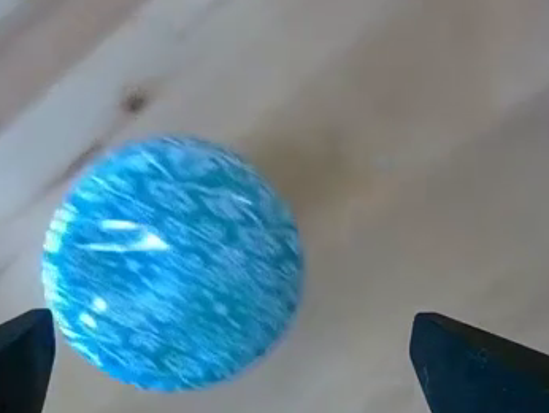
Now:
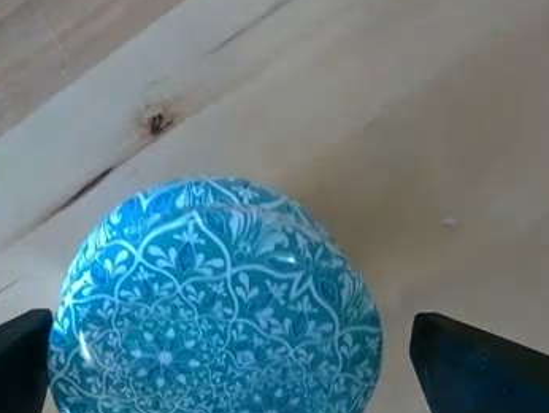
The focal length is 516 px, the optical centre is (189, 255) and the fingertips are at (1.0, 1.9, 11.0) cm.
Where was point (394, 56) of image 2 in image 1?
[309, 33]
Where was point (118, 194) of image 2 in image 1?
[99, 160]
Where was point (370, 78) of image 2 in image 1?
[294, 51]
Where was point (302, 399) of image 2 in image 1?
[244, 295]
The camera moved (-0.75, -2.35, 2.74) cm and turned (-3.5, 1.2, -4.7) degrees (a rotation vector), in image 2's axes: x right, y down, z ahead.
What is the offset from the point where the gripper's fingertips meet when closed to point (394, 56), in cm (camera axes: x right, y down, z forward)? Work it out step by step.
Match in image 1: (309, 33)
Lens distortion: small
With the camera's turn undone = (309, 33) rotated by (3.5, -1.2, 4.7) degrees = (320, 6)
Parallax in x = 320 - 394 = -74 px
Pixels from centre = 320 - 189 = 131 px
Depth = (focal length × move right - pixels from centre × move ahead) / parallax = (516 × (-0.75) - 131 × 2.74) / (-74) = (-387 - 358.94) / (-74) = -745.94 / (-74) = 10.1 cm
Right of the camera = (x - centre x) × depth / focal length = (394 - 189) × 10.1 / 516 = 4.0 cm
Down from the camera = (y - centre y) × depth / focal length = (56 - 255) × 10.1 / 516 = -3.9 cm
Offset = (right, down, depth) - fingertips = (4.0, -3.9, 10.1) - (1.0, 1.9, 11.0) = (3.0, -5.8, -0.9) cm
Between the fingers? no
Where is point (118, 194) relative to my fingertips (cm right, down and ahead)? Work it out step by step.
Match in image 1: (99, 160)
Lens distortion: small
With the camera's turn undone = (99, 160) rotated by (3.5, -1.2, 4.7) degrees = (96, 119)
Parallax in y = 119 - 194 = -75 px
Pixels from centre = 119 - 255 = -136 px
Depth = (focal length × move down - pixels from centre × move ahead) / parallax = (516 × (-2.35) - (-136) × 2.74) / (-75) = (-1212.6 - (-372.64)) / (-75) = -839.96 / (-75) = 11.2 cm
Right of the camera = (x - centre x) × depth / focal length = (118 - 189) × 11.2 / 516 = -1.5 cm
Down from the camera = (y - centre y) × depth / focal length = (194 - 255) × 11.2 / 516 = -1.3 cm
Offset = (right, down, depth) - fingertips = (-1.5, -1.3, 11.2) - (1.0, 1.9, 11.0) = (-2.5, -3.2, 0.2) cm
Between the fingers? no
